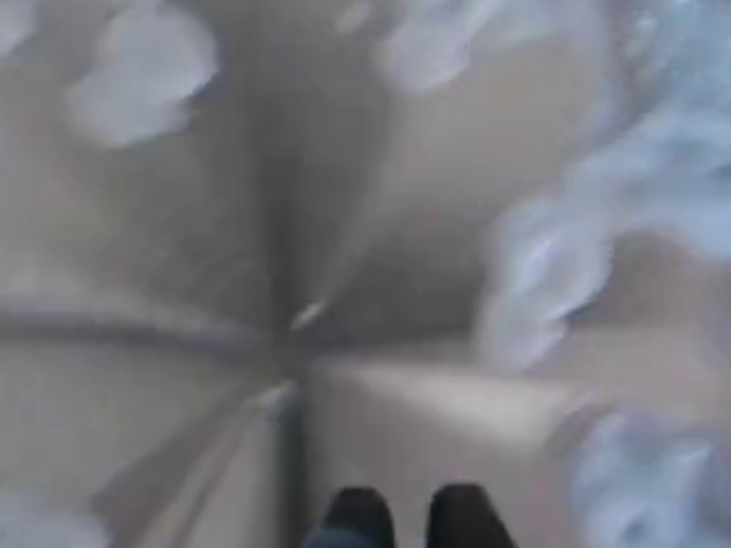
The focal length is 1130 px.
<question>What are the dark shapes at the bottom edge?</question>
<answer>They are the tips of the gripper's fingers.</answer>
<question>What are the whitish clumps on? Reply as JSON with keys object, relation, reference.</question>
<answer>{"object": "whitish clumps", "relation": "on", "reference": "shiny grey-beige surface with creases"}</answer>
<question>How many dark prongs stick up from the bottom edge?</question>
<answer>There are two dark prongs.</answer>
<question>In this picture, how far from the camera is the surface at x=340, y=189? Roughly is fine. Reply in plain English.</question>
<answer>Somewhere near 17 cm.</answer>
